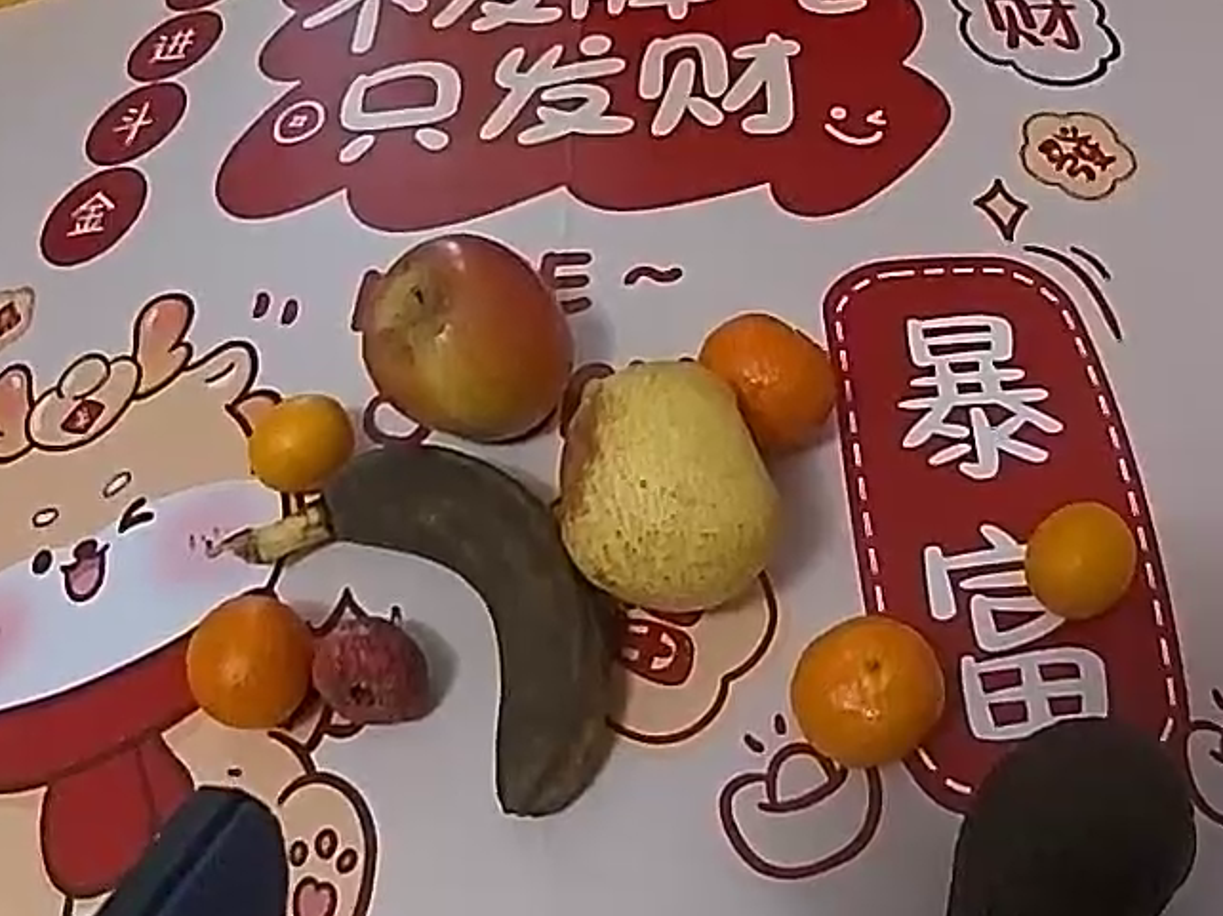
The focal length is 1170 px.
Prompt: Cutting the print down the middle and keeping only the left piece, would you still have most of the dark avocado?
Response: No

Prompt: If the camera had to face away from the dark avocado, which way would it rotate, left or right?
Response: Left

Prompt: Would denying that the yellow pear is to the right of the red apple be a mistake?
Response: Yes

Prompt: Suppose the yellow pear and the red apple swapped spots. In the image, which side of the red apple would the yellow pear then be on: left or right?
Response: Left

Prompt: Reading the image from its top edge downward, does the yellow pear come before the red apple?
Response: No

